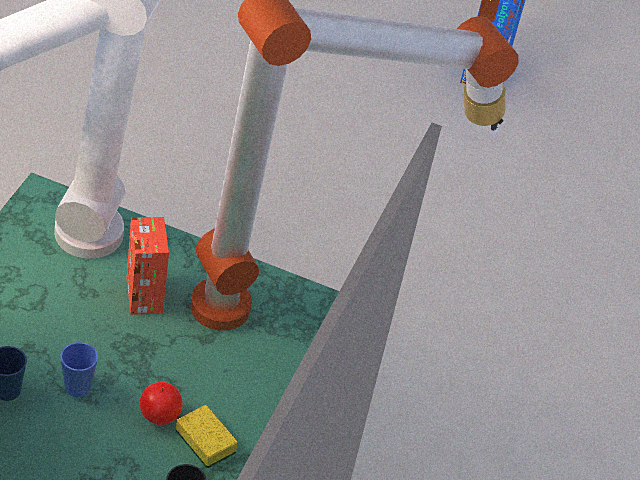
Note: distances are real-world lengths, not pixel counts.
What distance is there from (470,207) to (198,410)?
1641 mm

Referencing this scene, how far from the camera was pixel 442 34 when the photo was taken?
284.5cm

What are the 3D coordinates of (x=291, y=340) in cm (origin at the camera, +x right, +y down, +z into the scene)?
(-5.6, 19.8, 313.3)

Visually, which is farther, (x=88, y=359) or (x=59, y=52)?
(x=59, y=52)

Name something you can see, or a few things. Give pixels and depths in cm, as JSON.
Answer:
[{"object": "box", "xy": [147, 265], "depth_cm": 302.6}, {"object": "sponge", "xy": [206, 436], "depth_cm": 289.6}]

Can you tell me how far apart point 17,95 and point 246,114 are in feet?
6.03

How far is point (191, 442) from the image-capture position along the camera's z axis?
2.90 metres

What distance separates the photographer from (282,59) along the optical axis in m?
2.67

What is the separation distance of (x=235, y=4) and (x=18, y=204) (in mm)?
1759

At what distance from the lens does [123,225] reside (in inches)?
127.71

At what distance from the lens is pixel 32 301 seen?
311.0 cm

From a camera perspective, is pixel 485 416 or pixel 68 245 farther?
pixel 485 416

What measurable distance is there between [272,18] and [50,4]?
423 millimetres

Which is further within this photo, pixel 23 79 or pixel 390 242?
pixel 23 79

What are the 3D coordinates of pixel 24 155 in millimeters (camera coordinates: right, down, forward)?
(-799, -228, 4290)

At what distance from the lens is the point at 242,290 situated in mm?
3070

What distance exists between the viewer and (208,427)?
2.91 m

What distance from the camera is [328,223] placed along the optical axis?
4.27 m
